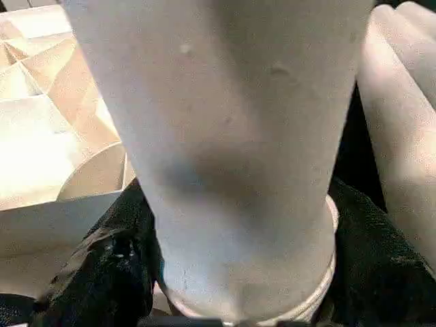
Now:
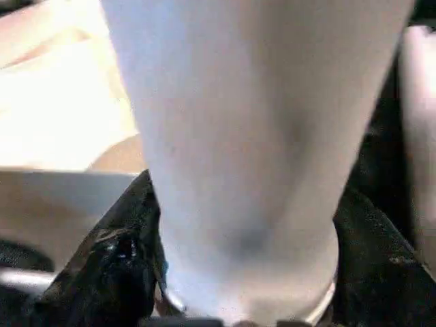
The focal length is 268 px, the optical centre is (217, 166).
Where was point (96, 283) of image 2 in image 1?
on the gripper
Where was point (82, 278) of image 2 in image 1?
on the gripper
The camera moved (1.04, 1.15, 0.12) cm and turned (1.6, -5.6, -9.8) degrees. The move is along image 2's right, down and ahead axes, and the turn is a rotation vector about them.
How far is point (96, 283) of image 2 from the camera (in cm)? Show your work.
Match in image 1: it moves with the camera, so can't triangulate
Depth ≈ 6.1 cm
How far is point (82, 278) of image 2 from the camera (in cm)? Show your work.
Match in image 1: it moves with the camera, so can't triangulate
Depth ≈ 6.1 cm
